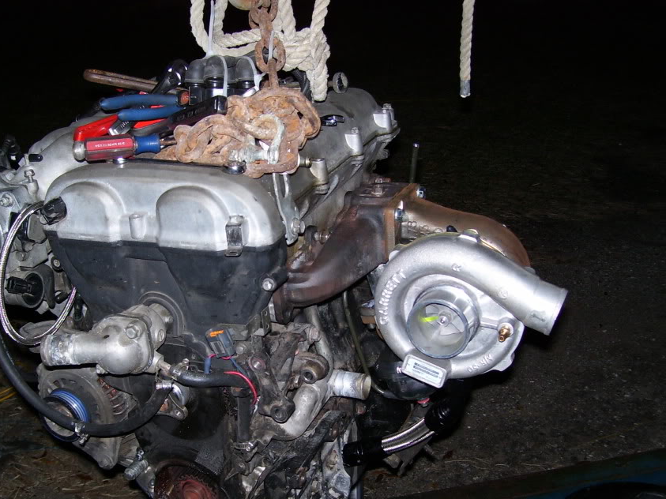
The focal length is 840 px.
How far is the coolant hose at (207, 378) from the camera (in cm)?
92.3
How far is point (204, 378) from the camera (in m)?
0.909
